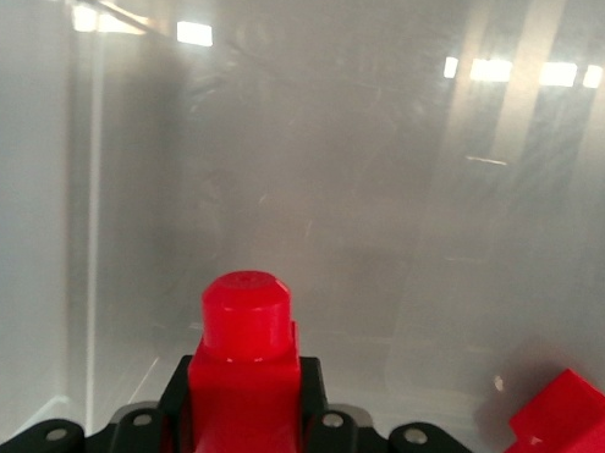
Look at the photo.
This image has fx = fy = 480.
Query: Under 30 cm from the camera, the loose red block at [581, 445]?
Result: yes
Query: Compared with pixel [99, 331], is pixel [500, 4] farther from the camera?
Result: no
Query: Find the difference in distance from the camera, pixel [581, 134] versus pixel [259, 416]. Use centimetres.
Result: approx. 6 cm
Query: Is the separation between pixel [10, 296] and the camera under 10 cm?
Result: no
